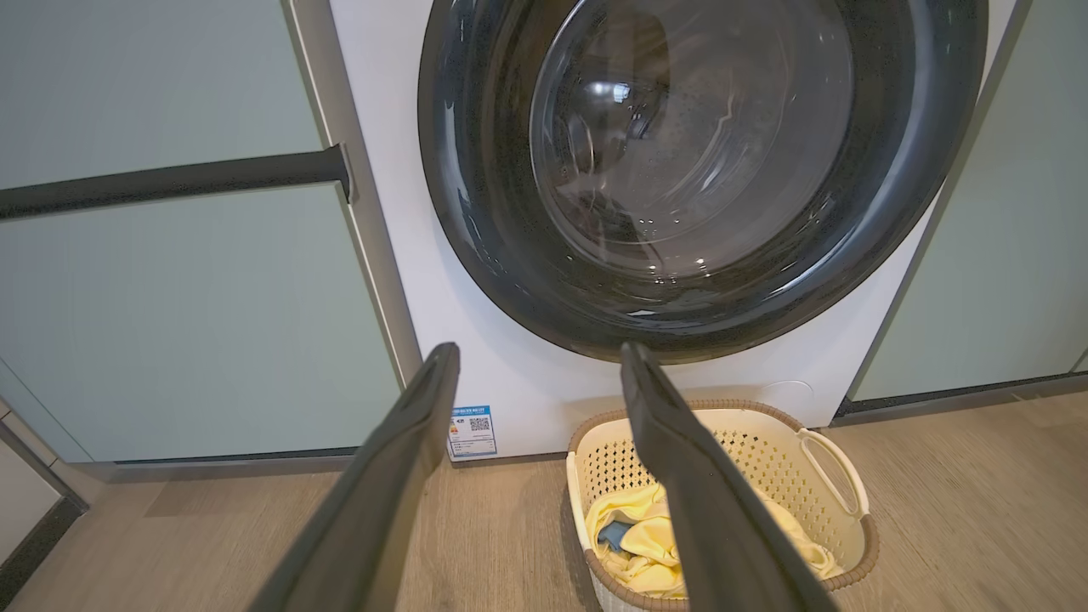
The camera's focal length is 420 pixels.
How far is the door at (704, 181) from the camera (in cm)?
38.2
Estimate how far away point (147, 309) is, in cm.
45.5
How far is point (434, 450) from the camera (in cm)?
8.5
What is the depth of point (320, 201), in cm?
40.0
